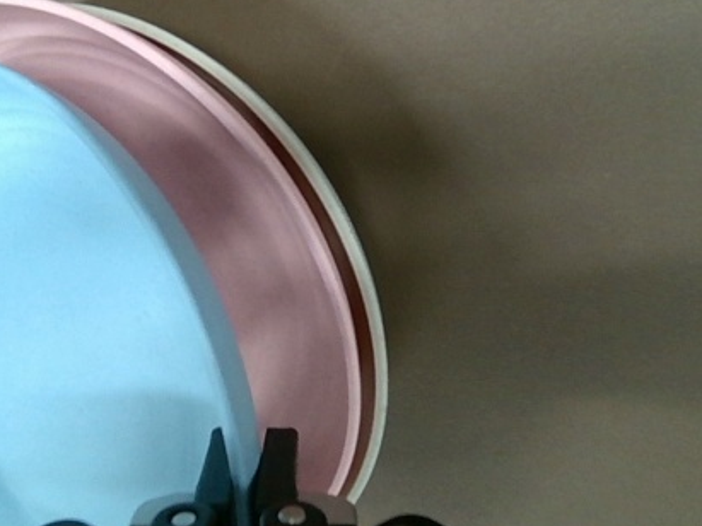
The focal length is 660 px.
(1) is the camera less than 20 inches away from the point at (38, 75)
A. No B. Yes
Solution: B. Yes
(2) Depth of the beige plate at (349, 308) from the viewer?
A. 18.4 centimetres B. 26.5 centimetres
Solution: A. 18.4 centimetres
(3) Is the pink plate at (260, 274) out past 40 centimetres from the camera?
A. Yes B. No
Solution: B. No
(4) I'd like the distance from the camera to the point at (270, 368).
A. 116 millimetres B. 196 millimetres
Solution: B. 196 millimetres
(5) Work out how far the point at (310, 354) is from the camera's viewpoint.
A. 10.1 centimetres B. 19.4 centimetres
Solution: B. 19.4 centimetres
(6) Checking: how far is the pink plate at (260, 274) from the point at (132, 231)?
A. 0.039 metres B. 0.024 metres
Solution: A. 0.039 metres
